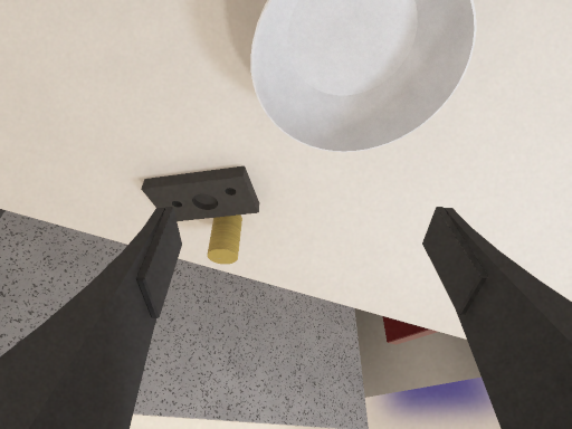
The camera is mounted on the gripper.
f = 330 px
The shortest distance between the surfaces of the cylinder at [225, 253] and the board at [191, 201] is 4 millimeters.
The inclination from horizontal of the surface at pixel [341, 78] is 0°.
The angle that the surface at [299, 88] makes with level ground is 43°.
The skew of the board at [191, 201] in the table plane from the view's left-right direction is 11°.
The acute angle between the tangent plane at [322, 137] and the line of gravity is 10°.
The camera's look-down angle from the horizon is 37°.
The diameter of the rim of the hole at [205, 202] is 26 millimeters.
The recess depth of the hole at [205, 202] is 7 millimeters.
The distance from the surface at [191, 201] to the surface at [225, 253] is 62 millimeters.
